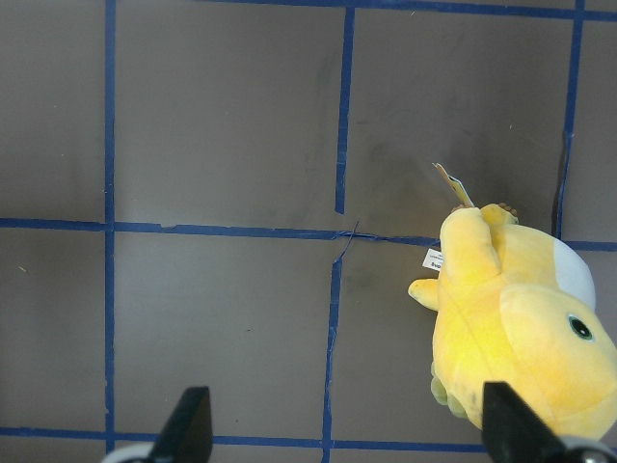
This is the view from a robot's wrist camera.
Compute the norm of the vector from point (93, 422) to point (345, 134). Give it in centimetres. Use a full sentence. Taking depth into account, point (93, 422) and point (345, 134) are 42.0 cm apart.
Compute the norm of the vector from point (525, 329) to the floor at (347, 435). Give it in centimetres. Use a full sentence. Taking depth into account, point (525, 329) and the floor at (347, 435) are 28.3 cm apart.
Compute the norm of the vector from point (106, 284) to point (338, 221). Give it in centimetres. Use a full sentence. Taking depth into account, point (106, 284) and point (338, 221) are 25.9 cm apart.
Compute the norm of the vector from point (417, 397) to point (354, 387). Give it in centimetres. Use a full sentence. Taking depth into account, point (417, 397) and point (354, 387) are 7.2 cm apart.
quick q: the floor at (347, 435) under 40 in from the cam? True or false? True
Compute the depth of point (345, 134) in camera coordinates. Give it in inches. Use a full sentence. From the viewpoint of this photo, point (345, 134) is 18.5 in away.
